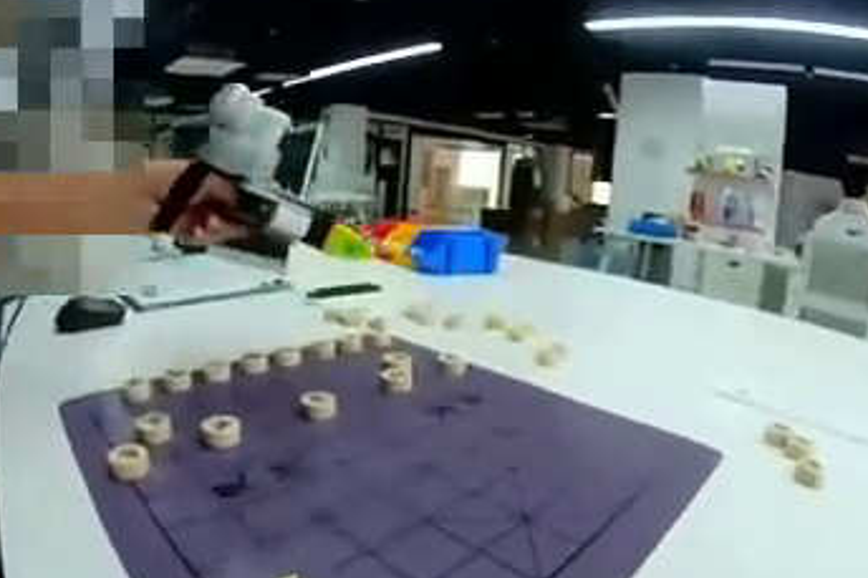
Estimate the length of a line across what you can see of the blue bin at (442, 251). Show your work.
True span ≈ 18.6 cm
Edges: (412, 252), (503, 252)
Apparent span = 503 - 412 = 91 px
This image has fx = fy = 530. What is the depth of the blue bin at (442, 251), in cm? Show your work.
Depth = focal length * true span / apparent span = 530 * 18.6 / 91 = 108.3 cm
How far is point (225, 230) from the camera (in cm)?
41.7
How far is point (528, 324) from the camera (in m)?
0.663
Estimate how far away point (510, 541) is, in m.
0.263
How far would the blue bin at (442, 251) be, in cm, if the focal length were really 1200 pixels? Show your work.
Depth = focal length * true span / apparent span = 1200 * 18.6 / 91 = 245.3 cm
